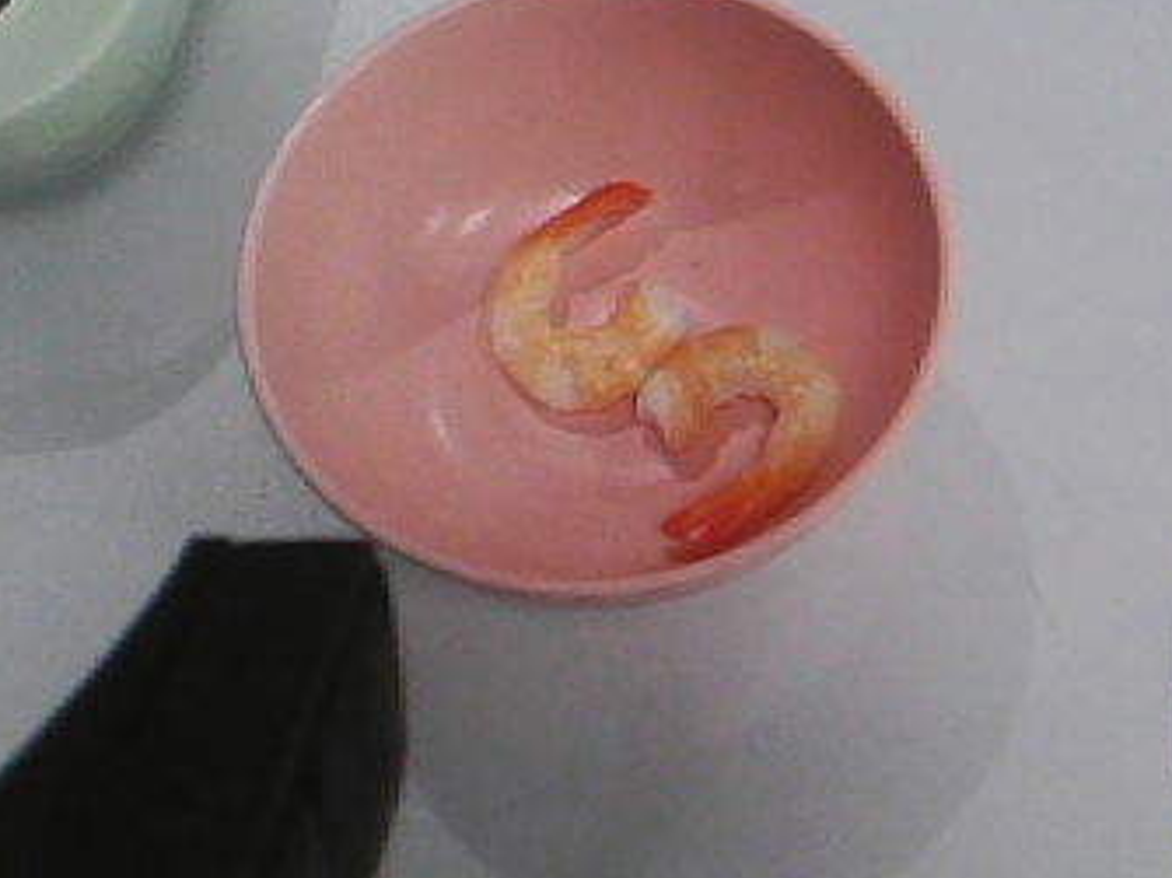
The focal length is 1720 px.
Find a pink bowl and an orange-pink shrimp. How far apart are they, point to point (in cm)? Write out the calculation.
Pink bowl: at (554, 85), depth: about 37.3 cm
Orange-pink shrimp: at (736, 365), depth: about 36.6 cm
Offset across the image: about 7.2 cm
Depth offset = 37.3 - 36.6 = 0.7 cm
Distance = sqrt(offset across the image^2 + depth offset^2) = sqrt(7.2^2 + 0.7^2) = 7.2 cm
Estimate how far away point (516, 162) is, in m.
0.379
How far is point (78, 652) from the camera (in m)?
0.350
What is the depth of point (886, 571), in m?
0.360
